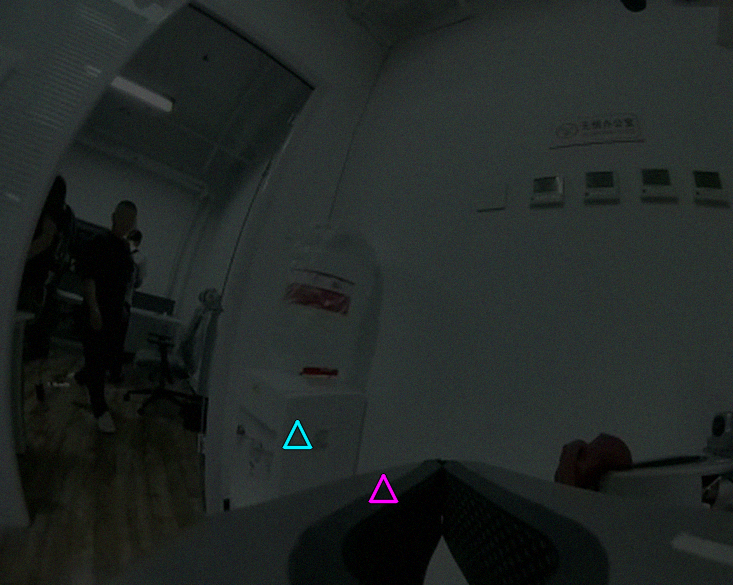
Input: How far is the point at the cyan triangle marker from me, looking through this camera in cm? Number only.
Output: 59.8
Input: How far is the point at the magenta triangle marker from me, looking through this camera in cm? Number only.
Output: 7.1
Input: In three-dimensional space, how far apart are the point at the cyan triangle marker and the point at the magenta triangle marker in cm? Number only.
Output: 62.3
